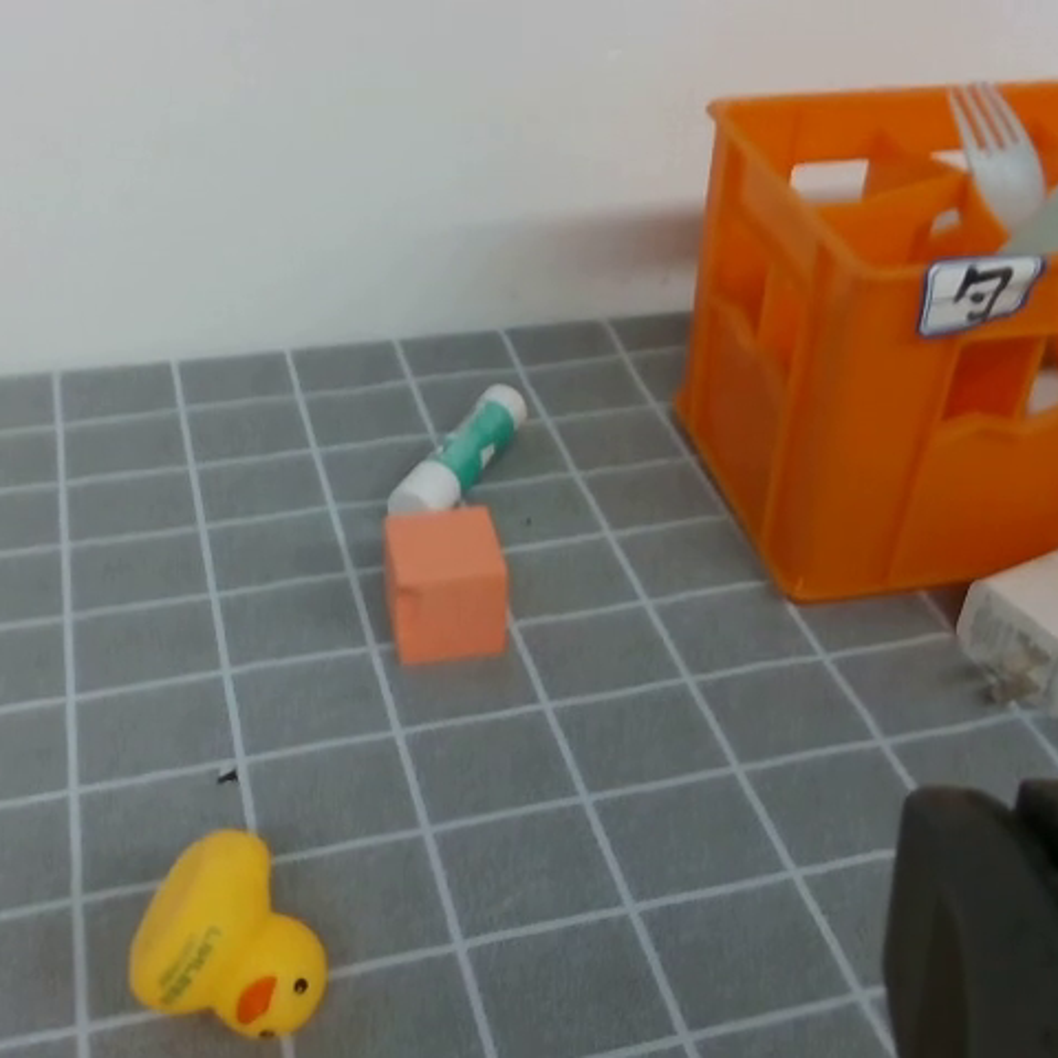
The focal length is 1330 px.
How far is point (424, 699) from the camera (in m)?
0.436
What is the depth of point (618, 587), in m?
0.483
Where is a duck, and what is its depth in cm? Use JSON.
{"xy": [210, 948], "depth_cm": 31.9}
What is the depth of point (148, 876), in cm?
37.9
